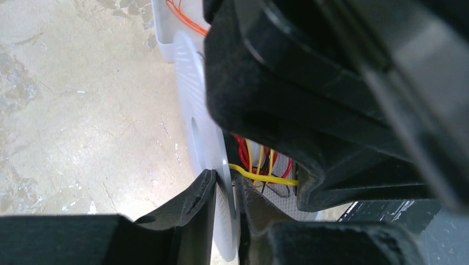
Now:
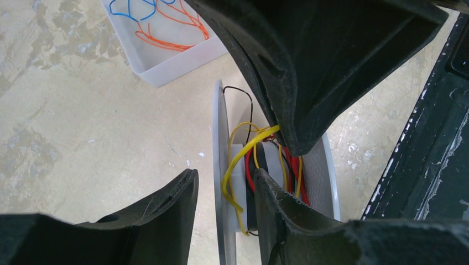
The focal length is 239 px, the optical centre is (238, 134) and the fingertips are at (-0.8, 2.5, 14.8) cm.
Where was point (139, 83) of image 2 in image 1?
[151, 51]
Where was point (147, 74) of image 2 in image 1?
[166, 47]
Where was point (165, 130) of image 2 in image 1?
[163, 106]
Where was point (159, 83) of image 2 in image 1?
[172, 59]
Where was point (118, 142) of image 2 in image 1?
[109, 103]
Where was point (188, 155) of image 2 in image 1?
[179, 139]
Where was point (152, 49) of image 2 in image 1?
[177, 23]
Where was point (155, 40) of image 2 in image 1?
[182, 15]
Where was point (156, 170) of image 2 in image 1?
[141, 144]
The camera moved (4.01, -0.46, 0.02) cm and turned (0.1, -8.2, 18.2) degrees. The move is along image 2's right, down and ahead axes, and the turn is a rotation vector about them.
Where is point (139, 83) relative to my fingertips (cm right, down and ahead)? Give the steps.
In image 1: (151, 51)
Lens distortion: small
With the camera's turn undone = (151, 51) rotated by (-0.1, 8.2, -18.2) degrees = (167, 80)
Parallax in x = 167 - 139 = 28 px
Pixels from centre = 167 - 238 = -71 px
Depth = (focal length * move right - pixels from centre * move ahead) / parallax = (239 * 4.01 - (-71) * 0.02) / 28 = (958.39 - (-1.42)) / 28 = 959.81 / 28 = 34.3 cm
Right of the camera: about -14.2 cm
Down from the camera: about -7.5 cm
From the fingertips = (right, down, depth) - fingertips = (-14.2, -7.5, 34.3) - (-0.8, 2.5, 14.8) = (-13.4, -10.0, 19.5) cm
Is that point where the fingertips would close? no
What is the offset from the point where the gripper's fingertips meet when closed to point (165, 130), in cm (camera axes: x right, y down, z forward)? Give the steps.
In image 1: (163, 106)
Lens distortion: small
With the camera's turn undone = (163, 106) rotated by (-0.1, 8.2, -18.2) degrees = (194, 126)
Parallax in x = 194 - 165 = 29 px
Pixels from centre = 194 - 238 = -44 px
Depth = (focal length * move right - pixels from centre * move ahead) / parallax = (239 * 4.01 - (-44) * 0.02) / 29 = (958.39 - (-0.88)) / 29 = 959.27 / 29 = 33.1 cm
Right of the camera: about -10.2 cm
Down from the camera: about -0.7 cm
From the fingertips = (right, down, depth) - fingertips = (-10.2, -0.7, 33.1) - (-0.8, 2.5, 14.8) = (-9.4, -3.2, 18.3) cm
Is that point where the fingertips would close? no
